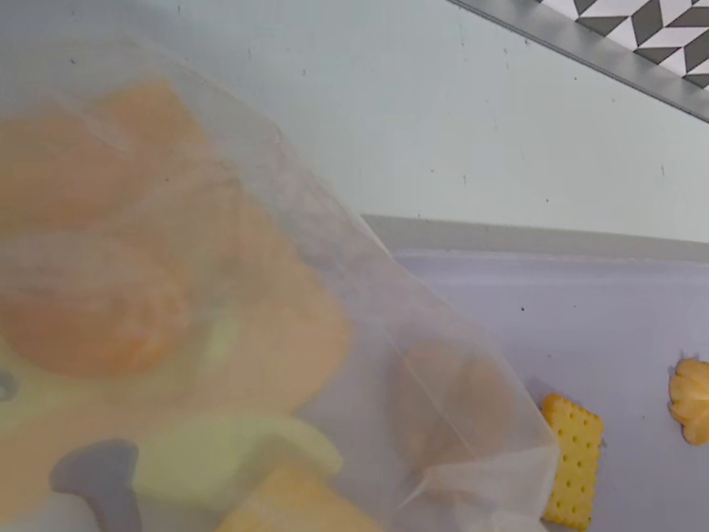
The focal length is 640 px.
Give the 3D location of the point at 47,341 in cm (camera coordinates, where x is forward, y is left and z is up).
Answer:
(19.5, 7.6, -2.0)

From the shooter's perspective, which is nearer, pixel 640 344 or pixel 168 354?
pixel 168 354

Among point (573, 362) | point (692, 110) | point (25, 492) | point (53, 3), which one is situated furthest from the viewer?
point (692, 110)

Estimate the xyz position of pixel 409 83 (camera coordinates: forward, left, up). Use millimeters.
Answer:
(294, -27, 73)

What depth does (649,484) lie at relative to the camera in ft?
0.995

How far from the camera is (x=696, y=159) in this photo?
15.42 inches

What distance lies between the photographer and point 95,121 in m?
0.224

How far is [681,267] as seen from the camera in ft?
1.148

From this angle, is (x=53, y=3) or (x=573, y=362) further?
(x=573, y=362)

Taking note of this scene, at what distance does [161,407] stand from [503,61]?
0.225m

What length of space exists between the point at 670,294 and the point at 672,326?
0.74 inches

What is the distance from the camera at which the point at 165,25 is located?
24.8cm

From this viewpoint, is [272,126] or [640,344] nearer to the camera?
[272,126]

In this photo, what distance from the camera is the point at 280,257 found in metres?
0.234

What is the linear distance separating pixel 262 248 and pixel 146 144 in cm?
4.3

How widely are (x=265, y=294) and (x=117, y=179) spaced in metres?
0.050

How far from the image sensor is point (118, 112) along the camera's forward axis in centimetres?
22.8

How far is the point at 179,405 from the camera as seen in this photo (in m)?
0.201

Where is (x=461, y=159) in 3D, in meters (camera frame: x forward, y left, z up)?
(0.297, -0.051, 0.045)

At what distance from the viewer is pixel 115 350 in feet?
0.652

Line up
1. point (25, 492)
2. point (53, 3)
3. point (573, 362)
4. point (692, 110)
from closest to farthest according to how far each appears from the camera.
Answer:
point (25, 492)
point (53, 3)
point (573, 362)
point (692, 110)

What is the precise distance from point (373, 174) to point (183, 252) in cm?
8.8

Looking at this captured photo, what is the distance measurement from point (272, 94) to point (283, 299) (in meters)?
0.076
